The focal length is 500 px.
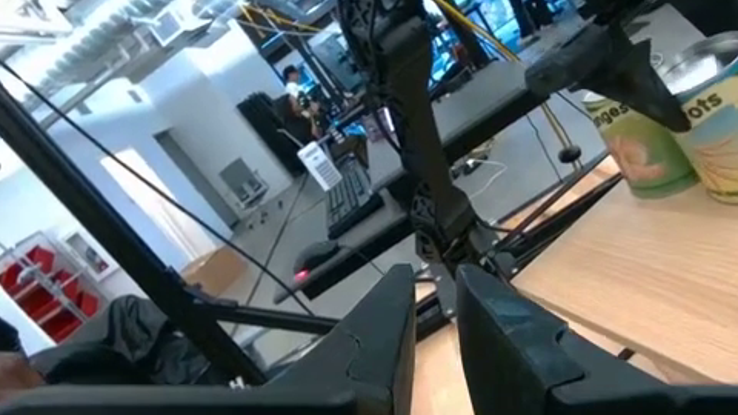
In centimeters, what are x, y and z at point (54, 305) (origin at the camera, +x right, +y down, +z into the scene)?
(-223.5, 69.3, 363.5)

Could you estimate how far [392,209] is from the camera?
1.10 metres

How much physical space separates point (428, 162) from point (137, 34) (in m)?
4.87

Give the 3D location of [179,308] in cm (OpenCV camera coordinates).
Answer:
(-26.1, 13.8, 69.8)

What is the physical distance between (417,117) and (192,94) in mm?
4792

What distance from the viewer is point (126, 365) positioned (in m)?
1.70

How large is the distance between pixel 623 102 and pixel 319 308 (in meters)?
0.82

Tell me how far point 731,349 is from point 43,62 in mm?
5034

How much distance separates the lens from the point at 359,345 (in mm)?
68

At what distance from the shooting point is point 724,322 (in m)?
0.27

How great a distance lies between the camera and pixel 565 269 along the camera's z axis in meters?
0.40

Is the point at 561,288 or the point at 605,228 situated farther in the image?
the point at 605,228

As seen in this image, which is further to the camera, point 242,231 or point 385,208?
point 242,231

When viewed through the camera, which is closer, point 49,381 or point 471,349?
point 471,349

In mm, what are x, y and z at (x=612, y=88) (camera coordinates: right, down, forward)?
(157, -77, 309)

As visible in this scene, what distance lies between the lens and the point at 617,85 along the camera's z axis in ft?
1.00

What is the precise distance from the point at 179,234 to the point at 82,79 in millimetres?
1648

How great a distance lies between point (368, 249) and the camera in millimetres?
1056

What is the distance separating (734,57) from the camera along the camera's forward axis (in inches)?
12.09

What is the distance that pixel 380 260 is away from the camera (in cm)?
107.2

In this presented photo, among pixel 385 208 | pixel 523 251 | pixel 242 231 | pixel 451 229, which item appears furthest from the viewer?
pixel 242 231

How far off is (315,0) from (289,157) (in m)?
1.54

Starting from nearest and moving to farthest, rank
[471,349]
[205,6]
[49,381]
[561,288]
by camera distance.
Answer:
[471,349] → [561,288] → [49,381] → [205,6]
